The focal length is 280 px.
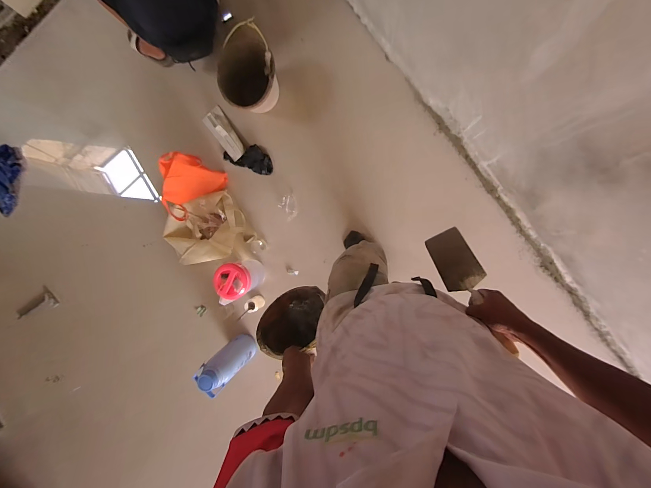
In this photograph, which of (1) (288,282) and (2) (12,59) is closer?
(1) (288,282)

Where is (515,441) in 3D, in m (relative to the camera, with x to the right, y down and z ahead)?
(0.142, 0.148, 0.210)

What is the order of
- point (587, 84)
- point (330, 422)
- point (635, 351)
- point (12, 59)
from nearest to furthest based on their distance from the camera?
point (330, 422) < point (587, 84) < point (635, 351) < point (12, 59)

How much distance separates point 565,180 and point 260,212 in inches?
47.06

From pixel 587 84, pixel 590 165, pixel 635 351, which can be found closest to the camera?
pixel 587 84

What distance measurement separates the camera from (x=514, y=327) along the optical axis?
515mm

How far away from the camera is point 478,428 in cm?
21.8

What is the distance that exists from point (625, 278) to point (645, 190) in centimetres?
39.0

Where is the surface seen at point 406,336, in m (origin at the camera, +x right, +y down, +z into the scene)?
(0.111, 0.126, 0.384)

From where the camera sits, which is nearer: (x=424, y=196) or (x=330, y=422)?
(x=330, y=422)

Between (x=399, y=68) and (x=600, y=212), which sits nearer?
(x=600, y=212)

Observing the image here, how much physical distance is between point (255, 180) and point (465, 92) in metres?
0.969

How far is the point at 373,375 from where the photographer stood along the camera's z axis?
0.331 metres

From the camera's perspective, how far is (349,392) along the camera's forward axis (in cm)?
29.6

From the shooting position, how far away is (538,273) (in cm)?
126.1

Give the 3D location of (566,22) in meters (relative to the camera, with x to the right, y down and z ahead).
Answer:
(0.481, -0.442, 0.560)

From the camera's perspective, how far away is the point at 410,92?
4.194 ft

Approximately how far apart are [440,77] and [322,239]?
32.71 inches

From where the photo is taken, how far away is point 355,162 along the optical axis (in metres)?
1.388

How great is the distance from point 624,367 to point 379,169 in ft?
4.417

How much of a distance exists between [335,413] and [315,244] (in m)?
1.151

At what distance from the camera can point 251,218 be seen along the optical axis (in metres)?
1.442

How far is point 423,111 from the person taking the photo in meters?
1.289
